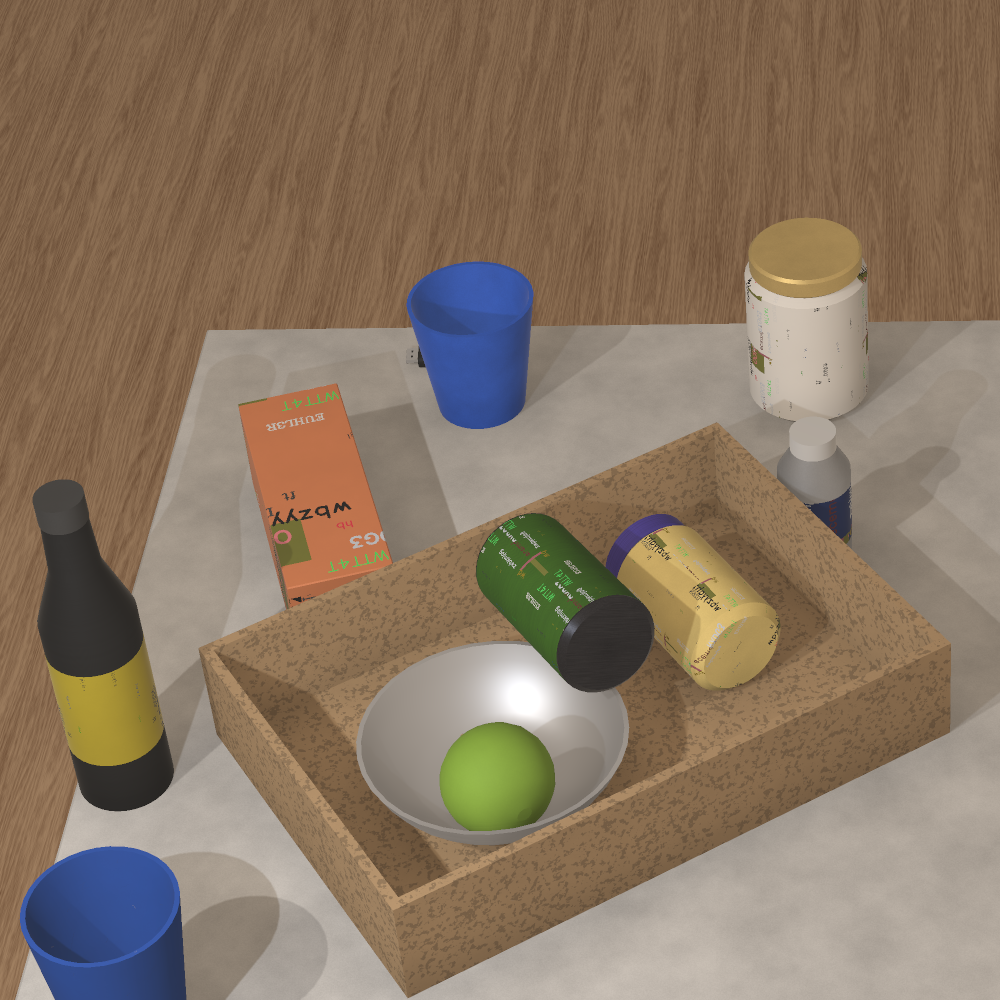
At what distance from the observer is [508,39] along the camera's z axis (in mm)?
3700

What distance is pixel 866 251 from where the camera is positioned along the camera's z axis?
3.29 metres

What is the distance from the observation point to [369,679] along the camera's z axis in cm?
190.2

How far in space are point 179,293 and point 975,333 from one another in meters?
1.42

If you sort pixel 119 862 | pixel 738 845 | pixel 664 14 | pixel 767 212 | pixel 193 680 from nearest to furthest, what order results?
pixel 119 862 < pixel 738 845 < pixel 193 680 < pixel 767 212 < pixel 664 14

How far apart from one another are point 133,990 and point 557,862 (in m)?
0.26

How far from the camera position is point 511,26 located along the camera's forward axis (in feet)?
12.22

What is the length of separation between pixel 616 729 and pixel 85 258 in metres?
1.76

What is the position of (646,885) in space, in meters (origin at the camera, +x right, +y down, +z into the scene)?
(0.086, 0.228, 1.749)

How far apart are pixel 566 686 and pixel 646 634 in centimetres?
7.8

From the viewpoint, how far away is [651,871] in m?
1.75

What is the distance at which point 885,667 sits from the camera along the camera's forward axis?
1764 mm

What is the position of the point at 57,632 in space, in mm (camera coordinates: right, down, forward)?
(-261, 78, 1748)

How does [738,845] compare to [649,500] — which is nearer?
[738,845]

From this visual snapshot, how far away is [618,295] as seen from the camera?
3.27 metres

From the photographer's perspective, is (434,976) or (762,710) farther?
(762,710)

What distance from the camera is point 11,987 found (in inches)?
101.45
